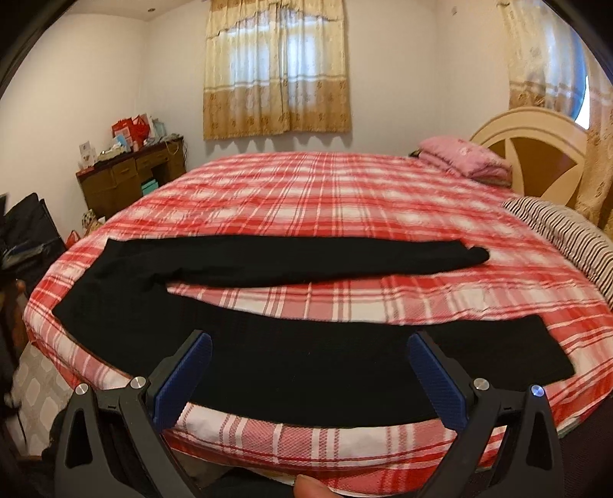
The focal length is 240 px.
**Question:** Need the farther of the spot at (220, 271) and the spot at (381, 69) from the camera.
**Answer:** The spot at (381, 69), I'd say.

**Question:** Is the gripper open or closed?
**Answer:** The gripper is open, with its two jaws spread apart.

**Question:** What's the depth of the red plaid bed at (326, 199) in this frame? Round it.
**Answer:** Around 65 centimetres.

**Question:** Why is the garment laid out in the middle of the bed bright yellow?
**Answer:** The garment on the bed isn't yellow; it is black.

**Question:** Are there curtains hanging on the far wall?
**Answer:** Yes, there are.

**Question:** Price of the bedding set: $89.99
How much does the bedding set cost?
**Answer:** $89.99

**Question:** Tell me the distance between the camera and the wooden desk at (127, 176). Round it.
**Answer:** It's about 144 centimetres away.

